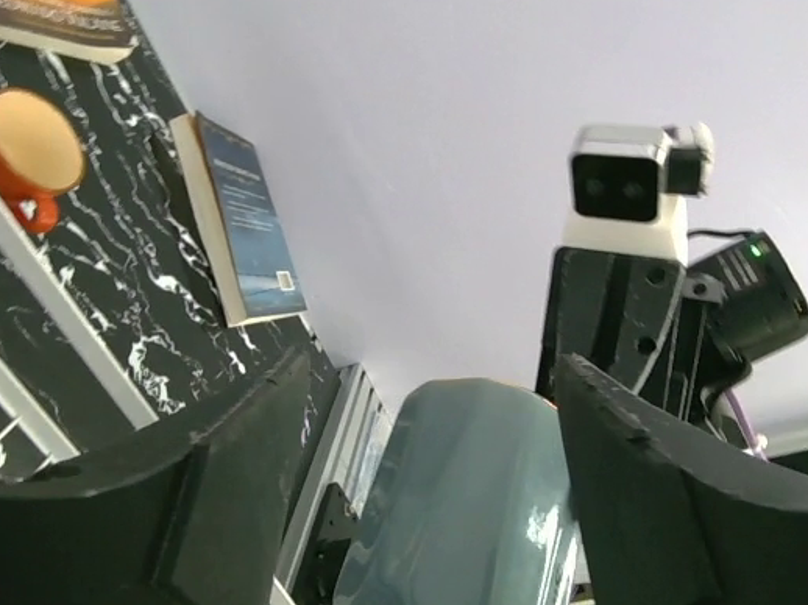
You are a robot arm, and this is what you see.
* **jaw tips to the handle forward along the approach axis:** 17 cm
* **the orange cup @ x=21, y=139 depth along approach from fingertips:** 20 cm
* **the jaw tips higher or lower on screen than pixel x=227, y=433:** Higher
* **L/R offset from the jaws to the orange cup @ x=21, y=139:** 24 cm to the left
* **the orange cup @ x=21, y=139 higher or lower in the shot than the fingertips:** Higher
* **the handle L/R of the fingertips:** Left
